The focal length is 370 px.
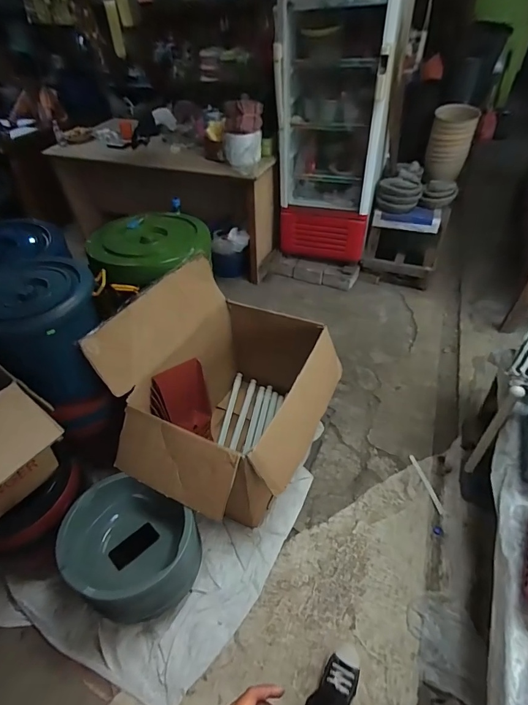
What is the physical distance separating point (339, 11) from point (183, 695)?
2.63m

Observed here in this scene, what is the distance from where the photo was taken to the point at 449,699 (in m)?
1.00

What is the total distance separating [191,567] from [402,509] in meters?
0.85

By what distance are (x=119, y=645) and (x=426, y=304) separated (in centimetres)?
228.6

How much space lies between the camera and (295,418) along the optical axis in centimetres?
120.4

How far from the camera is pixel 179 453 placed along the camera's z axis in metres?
1.12

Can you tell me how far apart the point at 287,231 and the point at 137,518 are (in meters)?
1.91

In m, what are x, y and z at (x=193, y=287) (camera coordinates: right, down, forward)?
(-0.265, -0.237, 1.424)

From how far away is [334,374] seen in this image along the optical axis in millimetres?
1414

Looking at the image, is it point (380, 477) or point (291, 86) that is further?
point (291, 86)

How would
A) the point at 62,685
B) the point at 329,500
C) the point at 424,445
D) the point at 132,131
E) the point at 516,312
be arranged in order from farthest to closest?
1. the point at 132,131
2. the point at 516,312
3. the point at 424,445
4. the point at 329,500
5. the point at 62,685

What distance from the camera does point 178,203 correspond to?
236.3 centimetres

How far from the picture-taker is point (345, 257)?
7.854ft

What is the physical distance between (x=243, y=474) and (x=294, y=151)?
1.87m

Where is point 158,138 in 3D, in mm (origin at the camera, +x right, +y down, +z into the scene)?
(-634, -1252, 2353)

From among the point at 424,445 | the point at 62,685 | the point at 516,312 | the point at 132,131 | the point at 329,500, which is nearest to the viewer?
the point at 62,685

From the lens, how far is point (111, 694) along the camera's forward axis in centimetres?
98.2

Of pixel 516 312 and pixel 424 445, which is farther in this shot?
pixel 516 312

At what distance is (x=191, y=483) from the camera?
109.4 centimetres

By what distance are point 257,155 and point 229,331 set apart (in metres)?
1.01

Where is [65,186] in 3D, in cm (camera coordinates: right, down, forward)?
(-128.0, -105.1, 248.1)

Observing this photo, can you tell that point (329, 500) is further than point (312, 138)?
No

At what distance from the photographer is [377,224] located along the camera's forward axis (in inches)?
91.90
